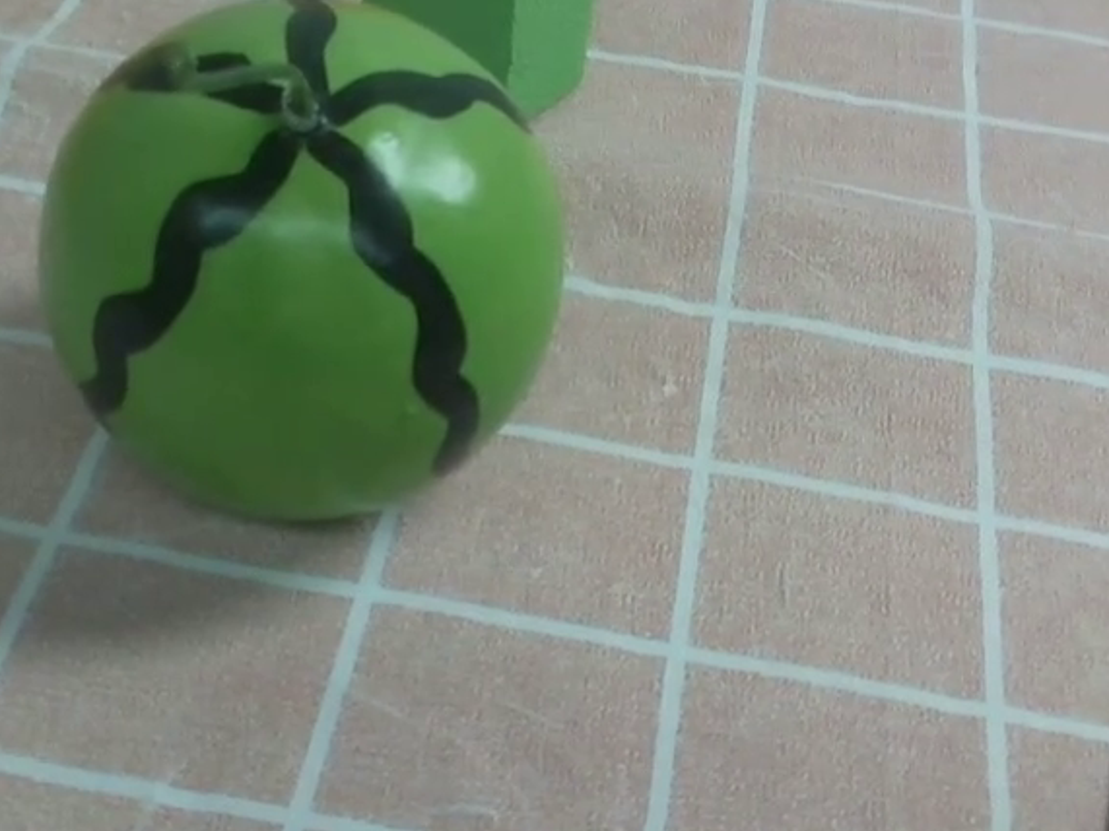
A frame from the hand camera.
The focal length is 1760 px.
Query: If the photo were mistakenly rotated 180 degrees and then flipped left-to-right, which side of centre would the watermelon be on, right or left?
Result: left
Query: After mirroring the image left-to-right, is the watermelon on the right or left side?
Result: right
